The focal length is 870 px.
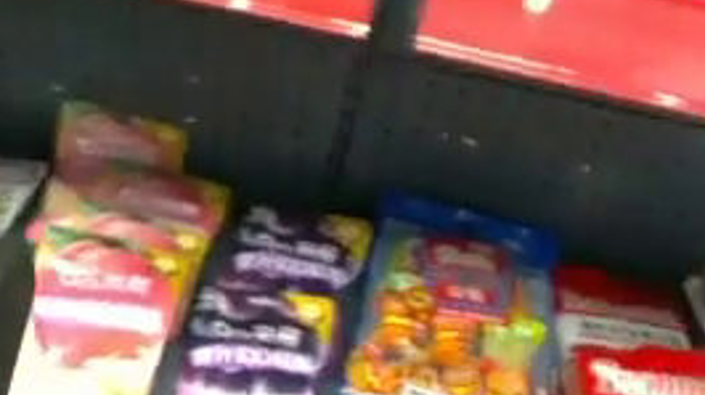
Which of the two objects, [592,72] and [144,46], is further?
[144,46]

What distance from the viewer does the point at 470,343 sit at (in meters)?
0.68

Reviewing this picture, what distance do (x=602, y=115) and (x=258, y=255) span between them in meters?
0.30

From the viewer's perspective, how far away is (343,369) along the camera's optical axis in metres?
0.67

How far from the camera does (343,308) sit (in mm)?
707

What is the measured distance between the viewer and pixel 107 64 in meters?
0.74

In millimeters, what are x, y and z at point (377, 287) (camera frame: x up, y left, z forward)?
(-74, -20, 702)

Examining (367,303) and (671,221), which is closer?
(367,303)

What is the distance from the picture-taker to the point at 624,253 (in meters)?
0.82

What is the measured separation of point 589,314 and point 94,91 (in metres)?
0.47

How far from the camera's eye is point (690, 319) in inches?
30.65

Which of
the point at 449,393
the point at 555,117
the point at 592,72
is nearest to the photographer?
the point at 592,72

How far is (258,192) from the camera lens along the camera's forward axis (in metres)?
0.81

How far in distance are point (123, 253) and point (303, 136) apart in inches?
7.62

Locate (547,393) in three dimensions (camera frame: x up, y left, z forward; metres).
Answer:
(-0.154, -0.151, 0.671)

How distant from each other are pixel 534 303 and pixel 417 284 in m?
0.10

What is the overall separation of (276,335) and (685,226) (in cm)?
38.5

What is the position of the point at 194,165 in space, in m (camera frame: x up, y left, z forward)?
(0.027, 0.145, 0.800)

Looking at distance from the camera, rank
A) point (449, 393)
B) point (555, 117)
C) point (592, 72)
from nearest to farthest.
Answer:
point (592, 72) < point (449, 393) < point (555, 117)

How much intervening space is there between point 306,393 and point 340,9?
378mm

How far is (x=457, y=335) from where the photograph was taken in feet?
2.25

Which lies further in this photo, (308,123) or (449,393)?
(308,123)

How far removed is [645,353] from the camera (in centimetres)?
70.3
